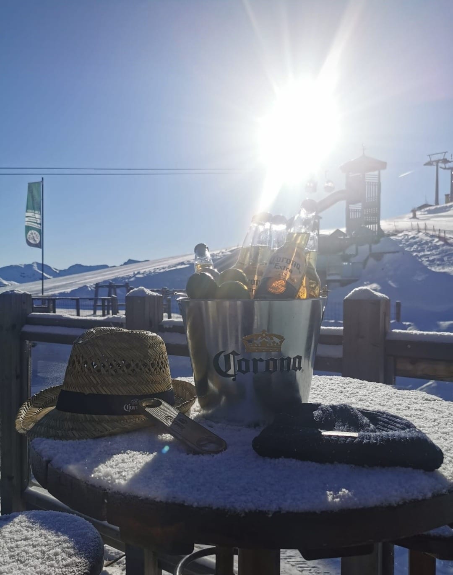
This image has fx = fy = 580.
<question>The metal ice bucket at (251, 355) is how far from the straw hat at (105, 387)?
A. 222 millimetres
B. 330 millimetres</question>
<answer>A. 222 millimetres</answer>
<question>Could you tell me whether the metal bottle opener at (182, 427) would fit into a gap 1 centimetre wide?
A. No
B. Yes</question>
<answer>A. No</answer>
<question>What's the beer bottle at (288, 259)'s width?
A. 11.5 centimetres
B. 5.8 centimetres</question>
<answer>B. 5.8 centimetres</answer>
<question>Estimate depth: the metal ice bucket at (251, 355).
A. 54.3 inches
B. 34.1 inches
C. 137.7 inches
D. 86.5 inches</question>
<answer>B. 34.1 inches</answer>
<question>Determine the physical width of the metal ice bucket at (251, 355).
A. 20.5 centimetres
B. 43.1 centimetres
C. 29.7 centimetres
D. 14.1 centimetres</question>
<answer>A. 20.5 centimetres</answer>
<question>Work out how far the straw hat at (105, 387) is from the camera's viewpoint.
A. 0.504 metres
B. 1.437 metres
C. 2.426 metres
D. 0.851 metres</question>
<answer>D. 0.851 metres</answer>
